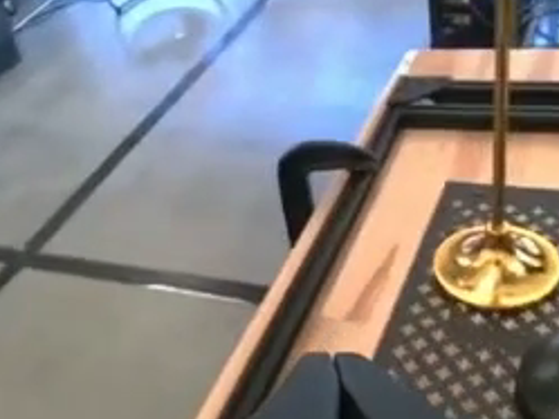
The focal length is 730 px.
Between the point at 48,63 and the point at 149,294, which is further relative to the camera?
the point at 48,63

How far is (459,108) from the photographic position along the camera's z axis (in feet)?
2.67

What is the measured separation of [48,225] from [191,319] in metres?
0.81

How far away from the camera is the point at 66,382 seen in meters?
1.80

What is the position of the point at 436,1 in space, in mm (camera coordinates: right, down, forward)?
(563, -745, 2678)

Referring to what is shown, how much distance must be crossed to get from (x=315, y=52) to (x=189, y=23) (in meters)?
0.93

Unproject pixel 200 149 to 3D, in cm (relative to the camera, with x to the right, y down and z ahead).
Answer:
(-28.5, -21.5, 265.9)

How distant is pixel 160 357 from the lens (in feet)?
5.91

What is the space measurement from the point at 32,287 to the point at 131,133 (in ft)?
3.00

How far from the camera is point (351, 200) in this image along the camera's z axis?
740mm

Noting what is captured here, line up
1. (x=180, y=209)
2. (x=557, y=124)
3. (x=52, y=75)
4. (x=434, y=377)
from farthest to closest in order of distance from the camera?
(x=52, y=75) → (x=180, y=209) → (x=557, y=124) → (x=434, y=377)

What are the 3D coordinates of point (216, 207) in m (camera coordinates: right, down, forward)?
(-0.201, -0.004, 2.325)

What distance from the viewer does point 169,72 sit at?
331.6 cm

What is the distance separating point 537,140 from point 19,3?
4527 millimetres

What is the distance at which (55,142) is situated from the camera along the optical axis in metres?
2.97

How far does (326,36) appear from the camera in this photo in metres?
3.26

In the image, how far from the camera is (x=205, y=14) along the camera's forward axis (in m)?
3.83

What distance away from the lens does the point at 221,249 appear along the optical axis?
213.4cm

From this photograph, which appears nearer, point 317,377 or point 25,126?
point 317,377

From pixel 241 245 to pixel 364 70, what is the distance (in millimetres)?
1103

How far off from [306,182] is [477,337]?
1.273 ft

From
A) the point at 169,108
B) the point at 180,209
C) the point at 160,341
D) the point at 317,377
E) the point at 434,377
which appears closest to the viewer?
the point at 317,377
